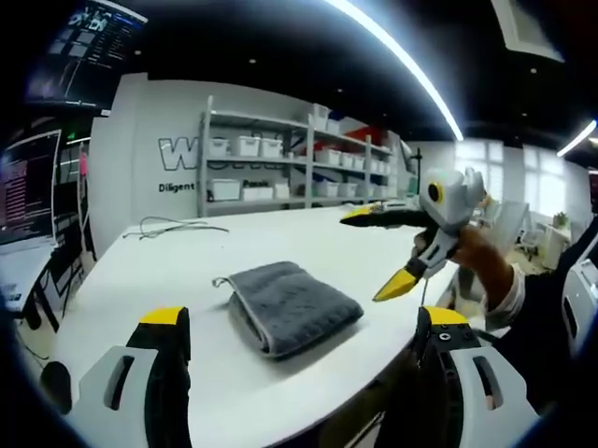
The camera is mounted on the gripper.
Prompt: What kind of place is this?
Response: It looks like an office or workshop with a white table, storage shelves and screens.

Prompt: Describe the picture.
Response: A folded grey towel lies on a white table between yellow-tipped gripper fingers, while a person on the right holds another yellow-tipped gripper, with shelves of white bins behind.

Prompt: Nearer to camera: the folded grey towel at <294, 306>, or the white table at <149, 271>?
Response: That would be the folded grey towel.

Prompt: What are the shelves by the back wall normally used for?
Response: They are used for storing things.

